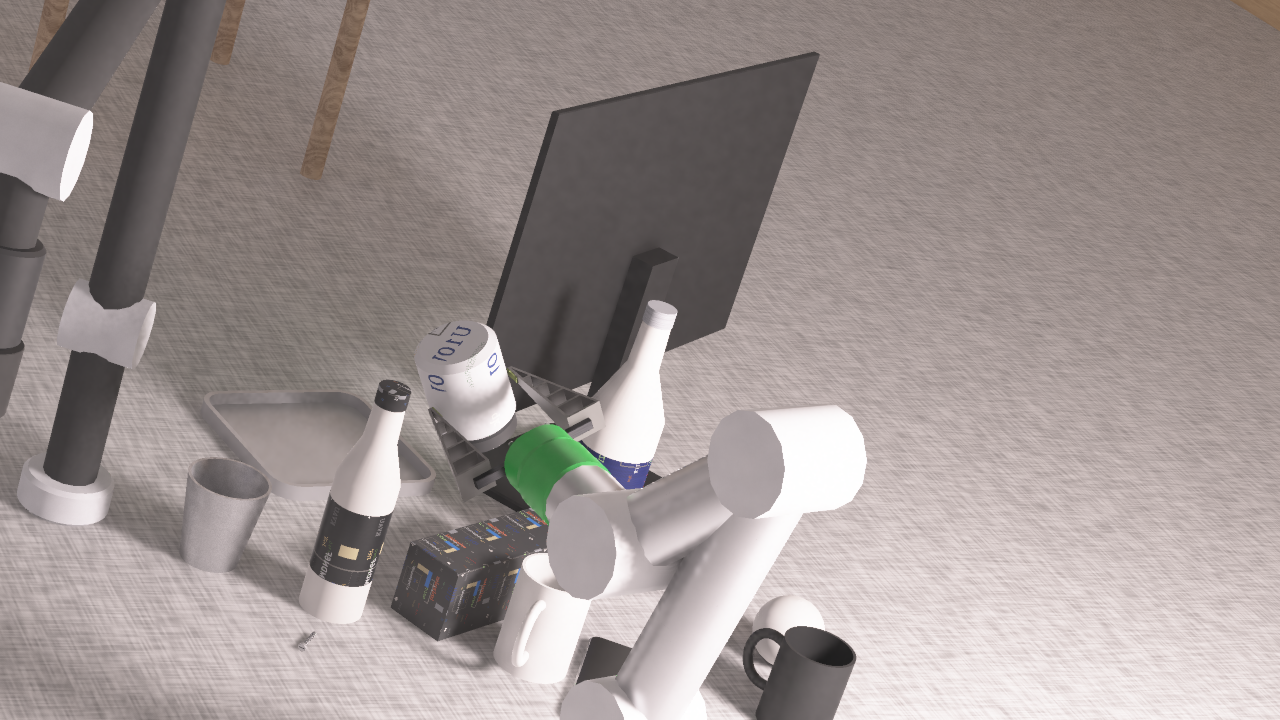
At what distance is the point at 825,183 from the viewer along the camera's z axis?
4102 millimetres

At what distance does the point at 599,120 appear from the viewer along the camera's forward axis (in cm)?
254.8

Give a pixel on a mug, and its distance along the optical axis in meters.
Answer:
[801,673], 2.501 meters

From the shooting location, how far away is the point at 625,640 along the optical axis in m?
2.609

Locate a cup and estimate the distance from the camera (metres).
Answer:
(220, 512), 2.451 metres

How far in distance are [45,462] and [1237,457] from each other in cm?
172.2

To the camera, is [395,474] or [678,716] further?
[395,474]

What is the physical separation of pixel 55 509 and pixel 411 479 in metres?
0.427

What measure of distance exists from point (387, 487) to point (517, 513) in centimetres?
22.3

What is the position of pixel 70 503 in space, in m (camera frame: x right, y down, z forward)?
(-0.521, 0.131, 2.470)

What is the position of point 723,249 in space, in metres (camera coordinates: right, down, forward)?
(0.091, -0.121, 2.952)

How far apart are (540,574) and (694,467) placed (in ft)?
1.611

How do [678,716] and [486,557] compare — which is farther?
[486,557]

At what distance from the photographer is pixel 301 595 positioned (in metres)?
2.482

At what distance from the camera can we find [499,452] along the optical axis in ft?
9.446

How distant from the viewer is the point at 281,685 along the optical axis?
2.348m

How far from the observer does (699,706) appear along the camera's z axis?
2172 millimetres

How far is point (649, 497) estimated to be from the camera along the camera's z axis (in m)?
2.069

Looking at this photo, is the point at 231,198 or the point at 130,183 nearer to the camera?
the point at 130,183
